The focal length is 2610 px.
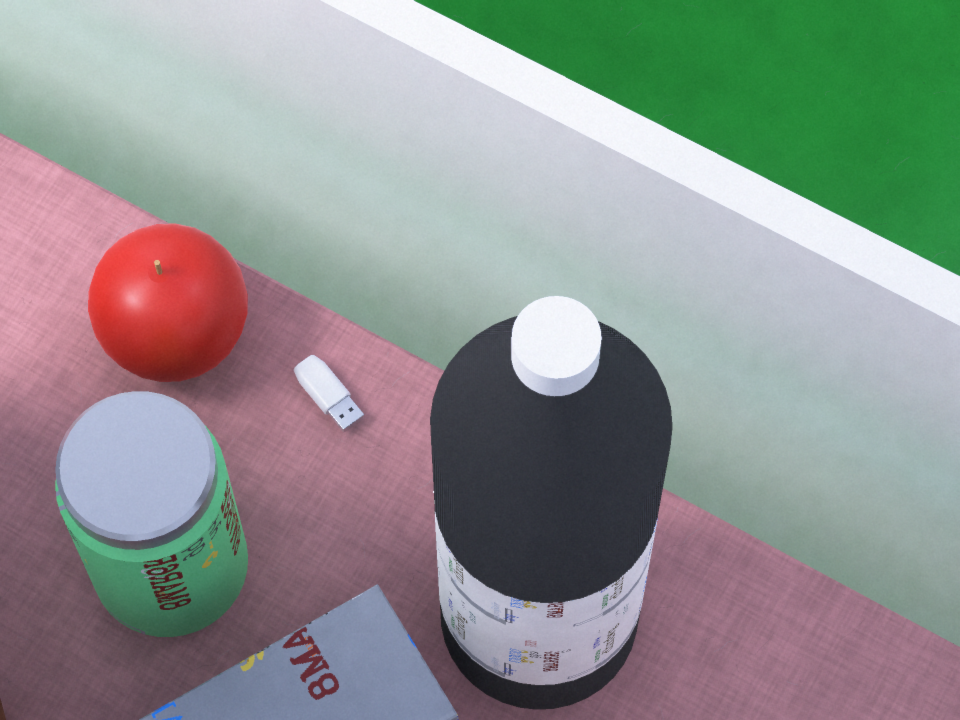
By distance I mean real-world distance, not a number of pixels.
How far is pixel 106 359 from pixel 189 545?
0.178 meters

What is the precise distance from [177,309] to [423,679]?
0.664 ft

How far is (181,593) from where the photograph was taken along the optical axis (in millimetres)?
1098

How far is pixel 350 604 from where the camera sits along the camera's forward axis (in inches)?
42.89

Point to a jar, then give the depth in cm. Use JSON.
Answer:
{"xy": [152, 513], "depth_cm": 103.9}

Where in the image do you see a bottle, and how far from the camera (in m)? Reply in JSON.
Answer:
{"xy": [546, 501], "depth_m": 0.917}

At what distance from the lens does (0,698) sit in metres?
1.144

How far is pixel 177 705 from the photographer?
3.519 ft

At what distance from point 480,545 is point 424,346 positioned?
1.543 ft

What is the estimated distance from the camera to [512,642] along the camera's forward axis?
3.458ft

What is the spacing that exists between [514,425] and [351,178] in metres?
0.402

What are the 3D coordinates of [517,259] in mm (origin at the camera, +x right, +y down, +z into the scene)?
(18, -48, 1254)

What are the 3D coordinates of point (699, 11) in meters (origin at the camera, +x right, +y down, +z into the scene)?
(0.186, -0.295, 2.207)

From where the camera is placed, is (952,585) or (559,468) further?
(952,585)

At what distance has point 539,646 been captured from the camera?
1.052m

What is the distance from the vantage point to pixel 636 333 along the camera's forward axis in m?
1.253

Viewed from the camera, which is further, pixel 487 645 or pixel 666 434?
pixel 487 645

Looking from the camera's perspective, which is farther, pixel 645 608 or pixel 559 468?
pixel 645 608

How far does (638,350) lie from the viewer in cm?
95.0
